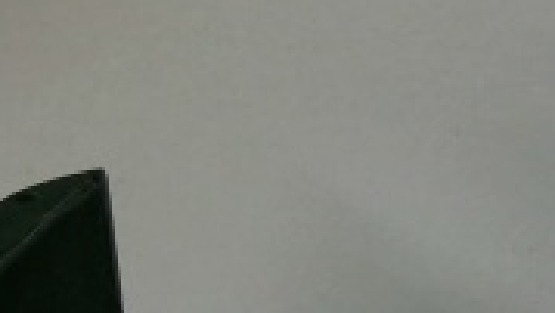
Find the distance between the surface at x=417, y=91 and the camera. Answer: 6.4 inches
What's the z-distance of the white sheet located at x=420, y=85 from the camera? Answer: 6.4 inches
Looking at this photo, would you say the surface at x=116, y=51 is nearer to the camera than the surface at x=451, y=237? Answer: no
Report the depth value at the surface at x=435, y=44. Answer: 6.7 inches
Tell me whether the surface at x=116, y=131 is closer to the camera than the surface at x=320, y=233. Answer: no
For this image, determine the depth of the surface at x=153, y=119. Answer: 7.3 inches
